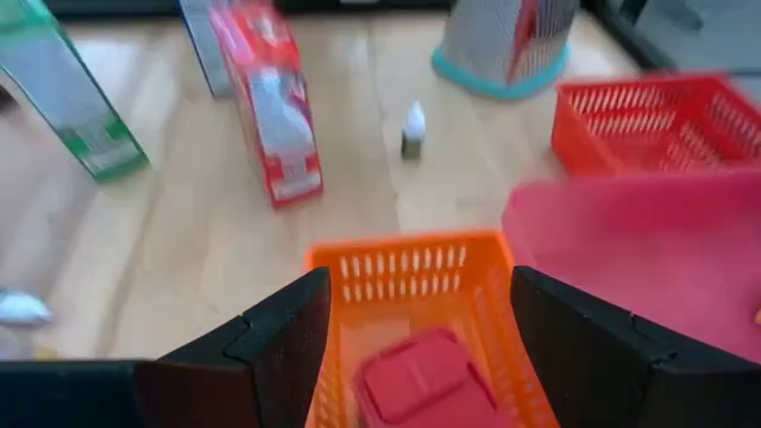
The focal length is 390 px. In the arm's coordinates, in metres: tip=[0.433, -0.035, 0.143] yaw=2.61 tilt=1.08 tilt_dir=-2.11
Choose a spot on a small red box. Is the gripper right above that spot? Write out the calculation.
Small red box: pixel (427, 383)
Spot straight below the gripper: (408, 356)
Offset right in the image: about 0.007 m
Offset up in the image: about -0.011 m
Image right, in the arm's axes = (cos(yaw), sin(yaw)) = (cos(2.61), sin(2.61)) = (-0.862, 0.507)
Image up, in the arm's axes = (-sin(yaw), cos(yaw)) = (-0.507, -0.862)
Move = offset right * image right + offset up * image up = 0.007 * (-0.862, 0.507) + (-0.011) * (-0.507, -0.862) = (0.000, 0.013) m
New position = tip + move = (0.433, -0.035) + (0.000, 0.013) = (0.433, -0.022) m
Length of the move = sqrt(0.000^2 + 0.013^2) = 0.013 m
Lined up (within 0.02 m)? 0.013 < 0.02, so yes
